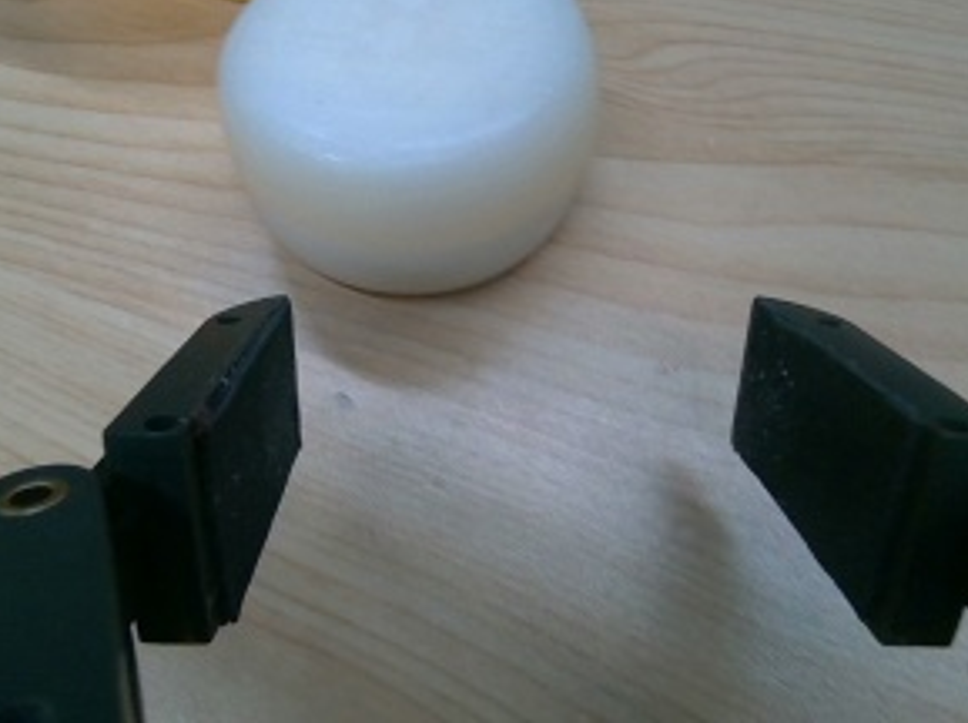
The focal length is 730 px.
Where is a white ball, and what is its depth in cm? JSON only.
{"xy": [406, 68], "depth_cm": 11.4}
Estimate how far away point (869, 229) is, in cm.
14.1
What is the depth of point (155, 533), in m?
0.068
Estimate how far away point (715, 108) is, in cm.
15.9
